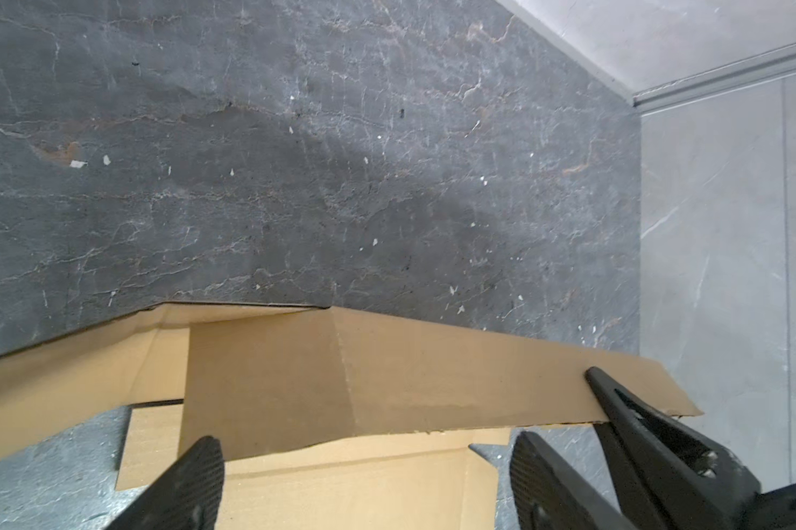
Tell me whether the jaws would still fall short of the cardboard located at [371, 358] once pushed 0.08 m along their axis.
no

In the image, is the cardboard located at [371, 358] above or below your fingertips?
above

